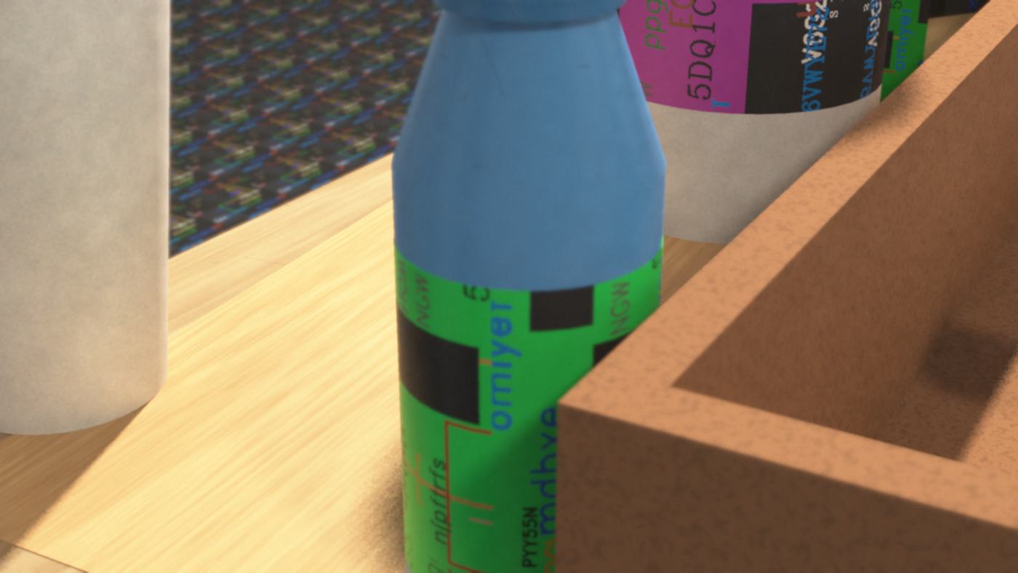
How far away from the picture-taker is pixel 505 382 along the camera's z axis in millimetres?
231

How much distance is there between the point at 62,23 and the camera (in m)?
0.29

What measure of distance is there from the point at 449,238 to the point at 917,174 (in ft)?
0.42

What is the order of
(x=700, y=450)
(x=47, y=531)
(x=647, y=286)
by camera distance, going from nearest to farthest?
1. (x=700, y=450)
2. (x=647, y=286)
3. (x=47, y=531)

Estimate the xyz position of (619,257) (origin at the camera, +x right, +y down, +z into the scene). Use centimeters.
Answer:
(1.7, -0.5, 22.7)

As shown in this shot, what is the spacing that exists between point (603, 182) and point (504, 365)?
33 mm

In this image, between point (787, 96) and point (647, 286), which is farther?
point (787, 96)

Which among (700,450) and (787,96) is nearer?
(700,450)

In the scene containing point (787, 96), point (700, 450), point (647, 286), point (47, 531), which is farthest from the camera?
point (787, 96)

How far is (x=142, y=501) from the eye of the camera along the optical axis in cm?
31.1

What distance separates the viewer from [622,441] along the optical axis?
195mm

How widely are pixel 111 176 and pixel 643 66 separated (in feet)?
0.56

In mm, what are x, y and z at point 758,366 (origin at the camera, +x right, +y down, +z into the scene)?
(40, 13, 236)

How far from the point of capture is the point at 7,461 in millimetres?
325

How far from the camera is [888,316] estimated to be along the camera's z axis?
31.2 centimetres

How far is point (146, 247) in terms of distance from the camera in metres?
0.33

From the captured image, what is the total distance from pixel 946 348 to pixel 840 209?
0.12 meters

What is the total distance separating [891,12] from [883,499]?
33.2 centimetres

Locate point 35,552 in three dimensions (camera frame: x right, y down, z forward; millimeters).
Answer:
(-94, 53, 295)

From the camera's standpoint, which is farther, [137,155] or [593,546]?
[137,155]

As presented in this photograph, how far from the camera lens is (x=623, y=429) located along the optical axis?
19.4 centimetres

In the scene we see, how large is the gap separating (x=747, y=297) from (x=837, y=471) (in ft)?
0.16

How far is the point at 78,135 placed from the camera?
0.999 feet
